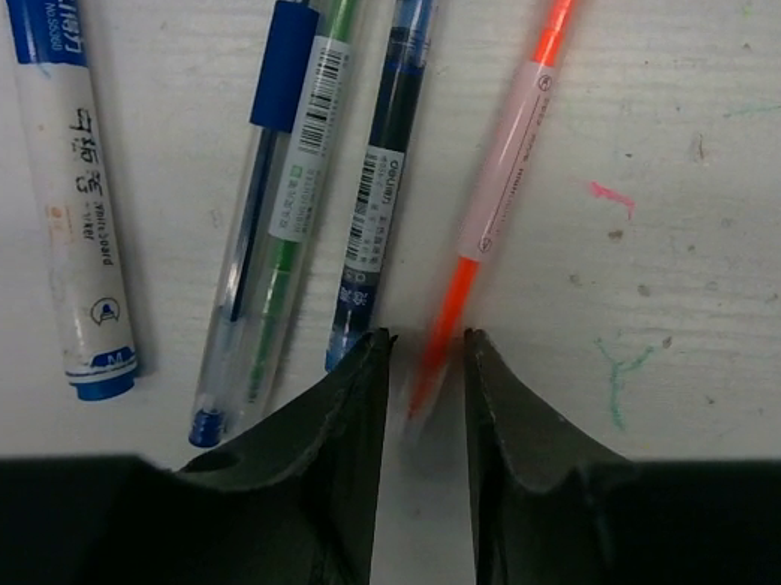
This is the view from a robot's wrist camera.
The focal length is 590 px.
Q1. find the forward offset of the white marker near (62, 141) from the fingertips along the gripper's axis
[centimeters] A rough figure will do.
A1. Roughly 3 centimeters.

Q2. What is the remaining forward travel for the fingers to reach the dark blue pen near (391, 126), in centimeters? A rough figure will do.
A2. Close to 3 centimeters.

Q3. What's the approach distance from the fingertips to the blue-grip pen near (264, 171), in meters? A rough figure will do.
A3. Looks like 0.03 meters.

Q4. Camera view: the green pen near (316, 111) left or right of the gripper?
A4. Left, as far as I can tell.

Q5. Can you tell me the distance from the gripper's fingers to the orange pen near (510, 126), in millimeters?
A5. It measures 58 millimeters.

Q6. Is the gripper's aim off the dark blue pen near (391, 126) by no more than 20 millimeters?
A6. No.

